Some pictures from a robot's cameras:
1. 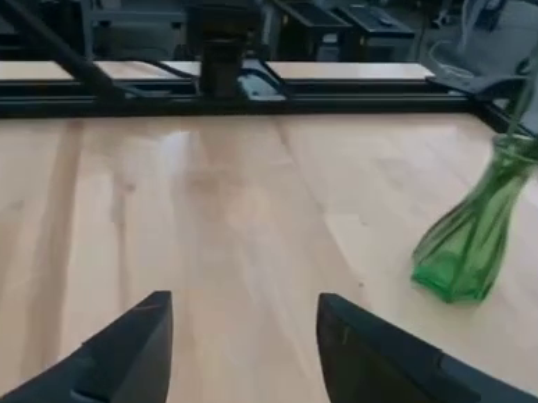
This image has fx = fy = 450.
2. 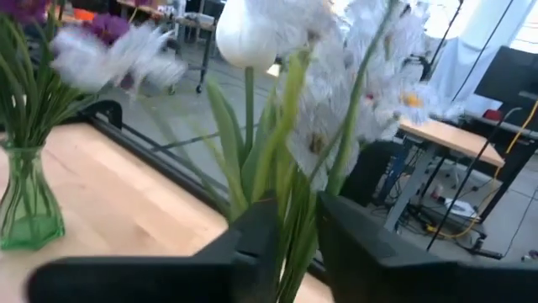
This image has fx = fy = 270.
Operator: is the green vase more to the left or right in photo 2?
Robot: left
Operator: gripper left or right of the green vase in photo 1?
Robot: left
